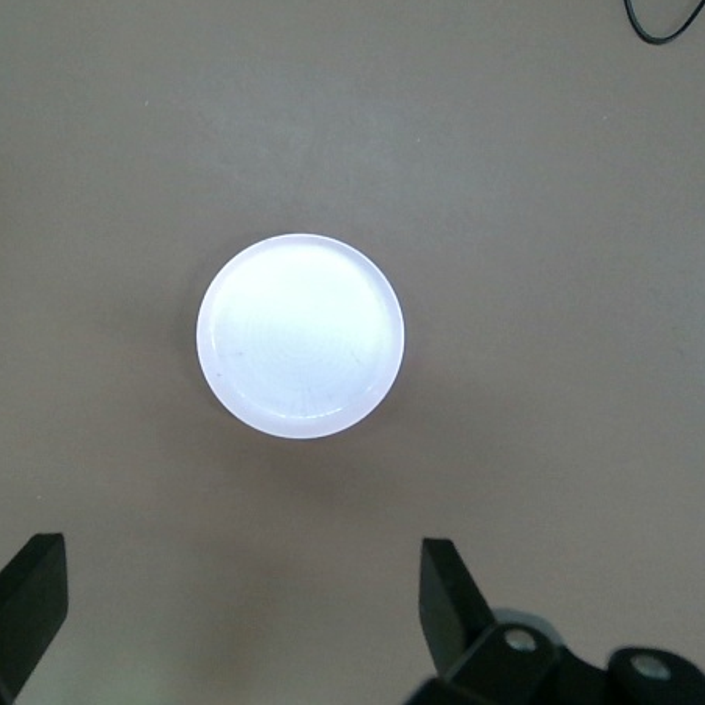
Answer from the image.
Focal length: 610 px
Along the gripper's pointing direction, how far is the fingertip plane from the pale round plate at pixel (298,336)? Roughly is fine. 39 cm
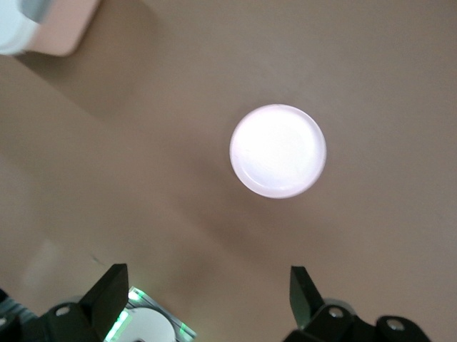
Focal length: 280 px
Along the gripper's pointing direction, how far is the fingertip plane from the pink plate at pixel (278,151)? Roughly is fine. 41 cm
